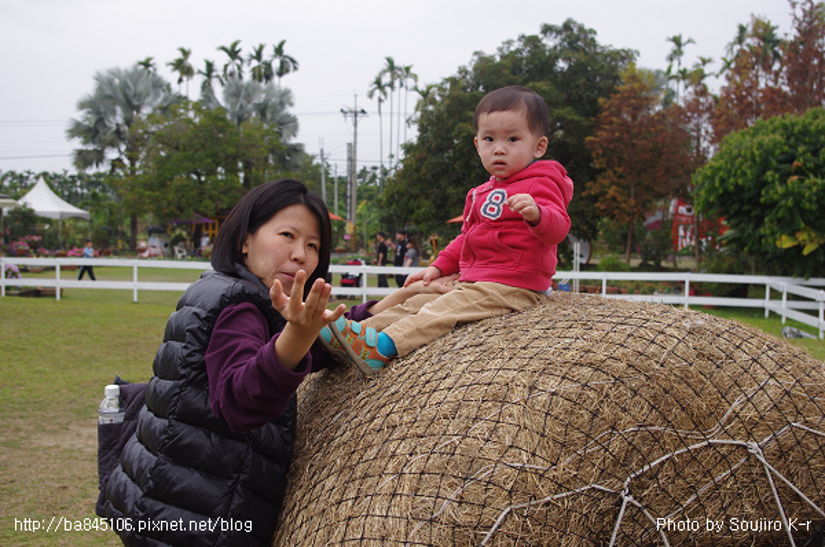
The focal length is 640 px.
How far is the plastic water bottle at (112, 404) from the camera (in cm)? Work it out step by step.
Edge pixels: (111, 384), (111, 424)
Actual size ≈ 17.7 cm
Size in the image = 424 - 384 = 40 px
Distance from the camera = focal length · actual size / size in the image = 640 · 17.7 / 40 = 283.2 cm
